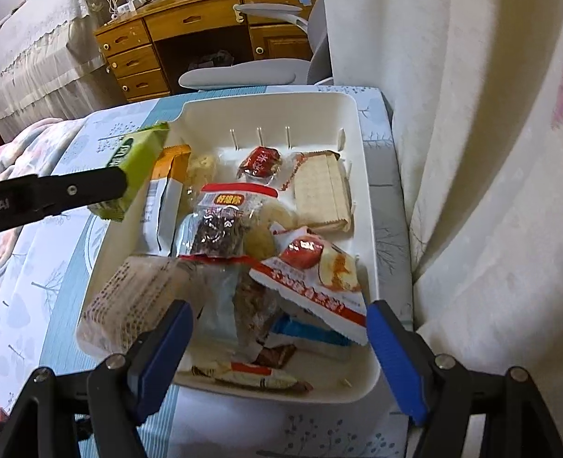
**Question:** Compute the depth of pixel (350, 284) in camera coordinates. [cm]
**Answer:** 19.4 centimeters

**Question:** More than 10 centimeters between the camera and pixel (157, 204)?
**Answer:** yep

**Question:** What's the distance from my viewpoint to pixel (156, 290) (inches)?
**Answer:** 7.5 inches

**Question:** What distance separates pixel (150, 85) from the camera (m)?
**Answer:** 1.285 meters

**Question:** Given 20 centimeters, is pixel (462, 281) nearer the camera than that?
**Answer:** yep

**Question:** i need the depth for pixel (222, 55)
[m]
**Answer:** 1.464 meters

